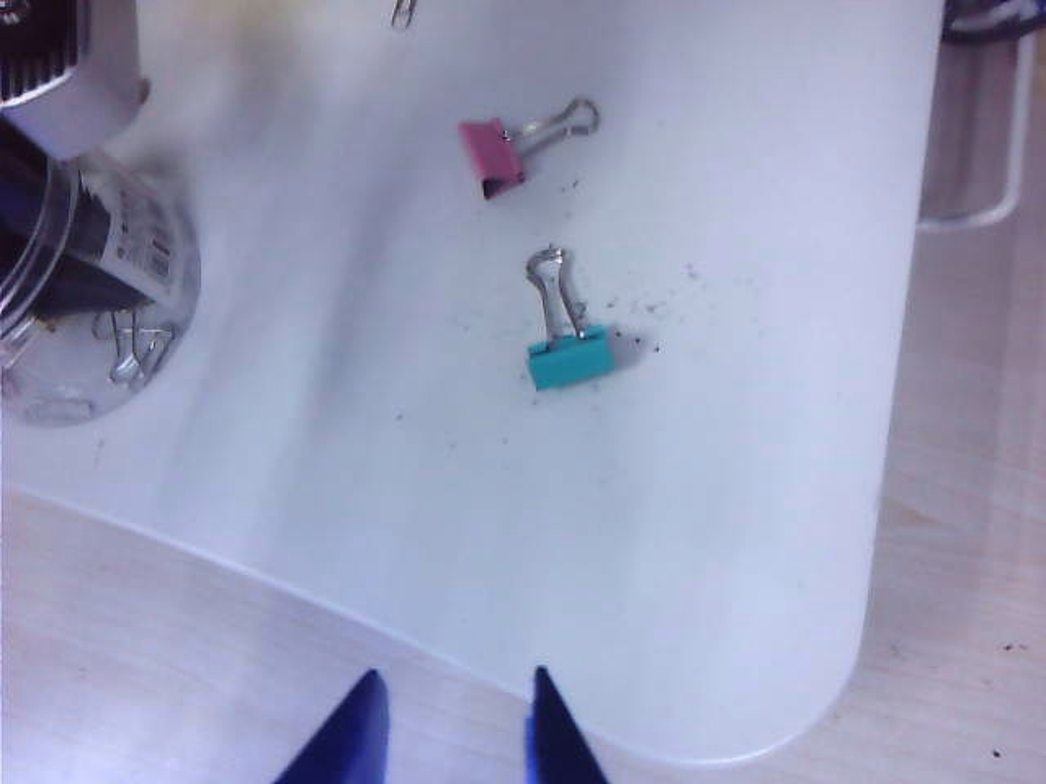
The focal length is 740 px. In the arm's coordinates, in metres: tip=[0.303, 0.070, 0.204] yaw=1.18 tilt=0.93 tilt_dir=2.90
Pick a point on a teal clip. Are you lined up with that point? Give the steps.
Teal clip: at (564, 360)
Where the gripper would land if lowered straight down: (590, 679)
Offset right in the picture ≈ -0.005 m
Offset up in the picture ≈ 0.091 m
Picture right, in the arm's axes = (cos(yaw), sin(yaw)) = (cos(1.18), sin(1.18)) = (0.381, 0.925)
Picture up, in the arm's axes = (-sin(yaw), cos(yaw)) = (-0.925, 0.381)
Move = offset right × picture right + offset up × picture up = -0.005 × (0.381, 0.925) + 0.091 × (-0.925, 0.381) = (-0.086, 0.030) m
New position = tip + move = (0.303, 0.070) + (-0.086, 0.030) = (0.217, 0.100) m
Distance to move = √((-0.086)² + 0.030²) = 0.091 m
Lined up (within 0.02 m)? 0.091 ≥ 0.02, so no
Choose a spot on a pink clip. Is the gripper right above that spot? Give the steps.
Pink clip: at (496, 155)
Where the gripper would land if lowered straight down: (590, 679)
Offset right in the picture ≈ -0.030 m
Offset up in the picture ≈ 0.169 m
Picture right, in the arm's axes = (cos(yaw), sin(yaw)) = (cos(1.18), sin(1.18)) = (0.381, 0.925)
Picture up, in the arm's axes = (-sin(yaw), cos(yaw)) = (-0.925, 0.381)
Move = offset right × picture right + offset up × picture up = -0.030 × (0.381, 0.925) + 0.169 × (-0.925, 0.381) = (-0.168, 0.037) m
New position = tip + move = (0.303, 0.070) + (-0.168, 0.037) = (0.135, 0.107) m
Distance to move = √((-0.168)² + 0.037²) = 0.172 m
Lined up (within 0.02 m)? 0.172 ≥ 0.02, so no
